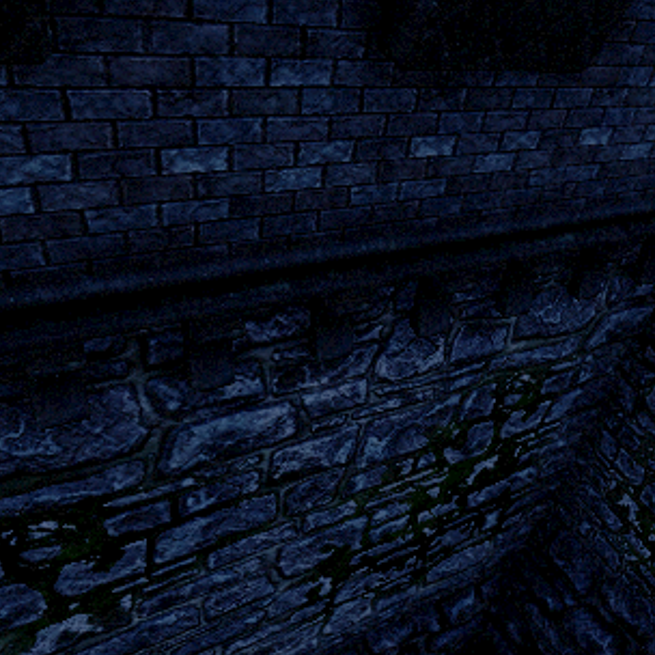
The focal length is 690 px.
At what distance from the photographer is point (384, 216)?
4704 mm

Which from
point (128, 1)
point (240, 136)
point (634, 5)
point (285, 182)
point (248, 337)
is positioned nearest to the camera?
point (128, 1)

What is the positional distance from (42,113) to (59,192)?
1.28 ft

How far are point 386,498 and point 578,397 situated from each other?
9.78 feet

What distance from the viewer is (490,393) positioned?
25.2ft

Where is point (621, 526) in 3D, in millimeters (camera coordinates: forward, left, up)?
(9403, -4360, -2959)

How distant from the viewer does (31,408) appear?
5.08 meters

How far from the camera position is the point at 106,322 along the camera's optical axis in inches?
173

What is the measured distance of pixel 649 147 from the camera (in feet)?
18.0

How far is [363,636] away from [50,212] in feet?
28.6

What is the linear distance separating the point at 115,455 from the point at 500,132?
3762 mm

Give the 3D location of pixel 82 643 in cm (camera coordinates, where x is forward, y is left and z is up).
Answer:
(704, 232, -310)

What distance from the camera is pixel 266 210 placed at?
4284mm

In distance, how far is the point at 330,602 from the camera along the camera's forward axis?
9.09 meters

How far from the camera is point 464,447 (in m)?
8.18

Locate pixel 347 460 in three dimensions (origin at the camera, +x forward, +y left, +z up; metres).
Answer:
(7.19, -0.24, -1.40)

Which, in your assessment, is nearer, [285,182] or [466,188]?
[285,182]

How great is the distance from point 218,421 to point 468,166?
290 centimetres

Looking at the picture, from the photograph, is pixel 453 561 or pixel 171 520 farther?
pixel 453 561

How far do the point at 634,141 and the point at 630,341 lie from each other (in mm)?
3889

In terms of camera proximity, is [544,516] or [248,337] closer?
[248,337]

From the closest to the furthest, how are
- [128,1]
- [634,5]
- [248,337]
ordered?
1. [128,1]
2. [634,5]
3. [248,337]

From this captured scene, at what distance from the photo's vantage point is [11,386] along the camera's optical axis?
4.91m
